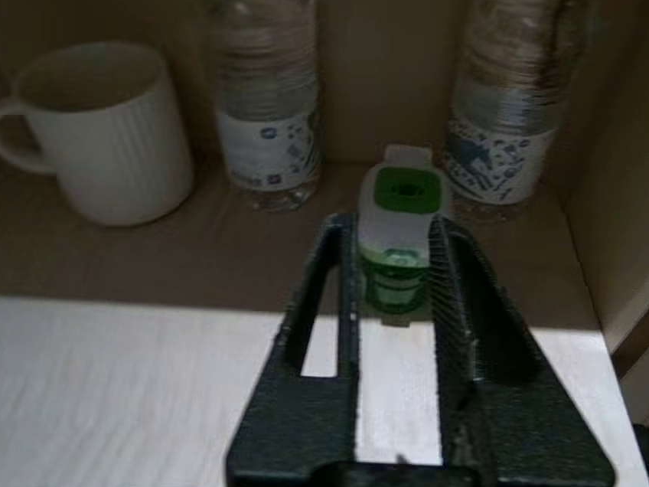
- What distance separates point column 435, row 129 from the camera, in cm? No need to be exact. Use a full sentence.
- Measured from the camera, point column 435, row 129 is 39 cm away.
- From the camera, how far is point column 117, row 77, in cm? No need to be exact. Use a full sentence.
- Point column 117, row 77 appears at a camera distance of 36 cm.
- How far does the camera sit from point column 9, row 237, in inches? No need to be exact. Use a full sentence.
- The depth of point column 9, row 237 is 15 in.
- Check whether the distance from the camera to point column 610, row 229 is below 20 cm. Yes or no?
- No
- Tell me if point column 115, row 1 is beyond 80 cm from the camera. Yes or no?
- No
